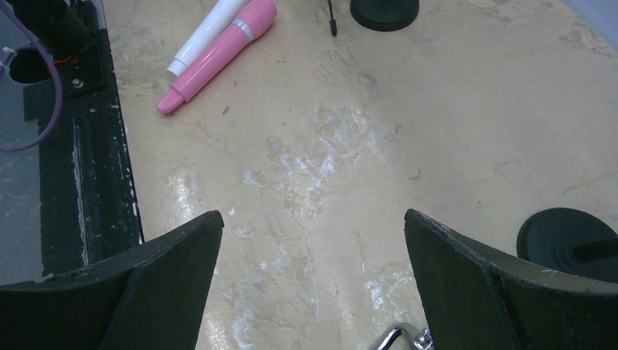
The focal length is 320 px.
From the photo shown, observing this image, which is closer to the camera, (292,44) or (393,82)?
(393,82)

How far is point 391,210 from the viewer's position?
0.376 m

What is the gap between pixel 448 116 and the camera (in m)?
0.426

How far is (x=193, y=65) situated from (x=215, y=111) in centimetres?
7.0

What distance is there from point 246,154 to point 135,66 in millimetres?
248

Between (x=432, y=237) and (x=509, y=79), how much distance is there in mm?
440

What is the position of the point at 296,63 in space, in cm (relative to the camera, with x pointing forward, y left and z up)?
(47.3, 2.8, 17.3)

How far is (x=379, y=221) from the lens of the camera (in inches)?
14.65

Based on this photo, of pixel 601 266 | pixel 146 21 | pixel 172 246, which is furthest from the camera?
pixel 146 21

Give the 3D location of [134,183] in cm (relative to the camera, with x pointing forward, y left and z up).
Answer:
(40.5, 23.3, -0.5)

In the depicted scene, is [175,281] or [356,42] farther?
[356,42]

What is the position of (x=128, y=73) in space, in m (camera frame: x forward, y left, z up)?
(0.481, 0.286, 0.163)

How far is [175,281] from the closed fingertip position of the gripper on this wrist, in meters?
0.064

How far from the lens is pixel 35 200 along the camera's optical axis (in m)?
0.392

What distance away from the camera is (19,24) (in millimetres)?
413

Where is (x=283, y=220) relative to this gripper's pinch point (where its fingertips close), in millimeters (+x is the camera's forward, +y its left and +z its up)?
(229, 36, -23)

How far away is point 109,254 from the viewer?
0.364 m

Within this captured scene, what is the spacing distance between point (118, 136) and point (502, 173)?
1.665ft

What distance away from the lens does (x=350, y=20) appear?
1.658 ft

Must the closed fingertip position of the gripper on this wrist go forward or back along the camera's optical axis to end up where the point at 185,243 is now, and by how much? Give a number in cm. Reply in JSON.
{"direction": "back", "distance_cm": 4.0}

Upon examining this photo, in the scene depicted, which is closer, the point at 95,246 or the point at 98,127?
the point at 95,246

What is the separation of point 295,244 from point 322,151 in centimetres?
12.5

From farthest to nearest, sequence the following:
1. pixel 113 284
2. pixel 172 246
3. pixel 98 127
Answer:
pixel 98 127 > pixel 172 246 > pixel 113 284

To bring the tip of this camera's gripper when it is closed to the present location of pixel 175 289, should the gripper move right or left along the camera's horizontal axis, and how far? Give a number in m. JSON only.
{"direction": "left", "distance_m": 0.043}

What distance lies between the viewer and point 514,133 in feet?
1.350

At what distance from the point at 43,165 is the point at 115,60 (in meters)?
0.193

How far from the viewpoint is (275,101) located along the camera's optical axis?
1.467 ft
